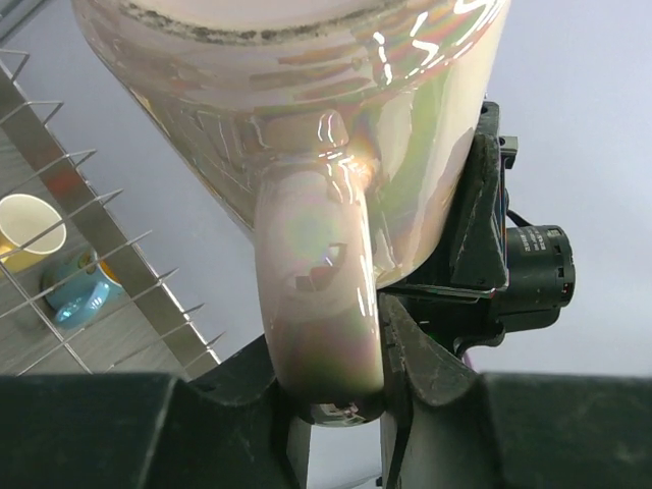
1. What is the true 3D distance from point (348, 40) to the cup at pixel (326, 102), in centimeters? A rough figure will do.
1 centimeter
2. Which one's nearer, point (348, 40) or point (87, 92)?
point (348, 40)
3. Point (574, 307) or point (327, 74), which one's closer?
point (327, 74)
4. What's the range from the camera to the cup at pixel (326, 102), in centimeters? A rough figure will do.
7 centimeters
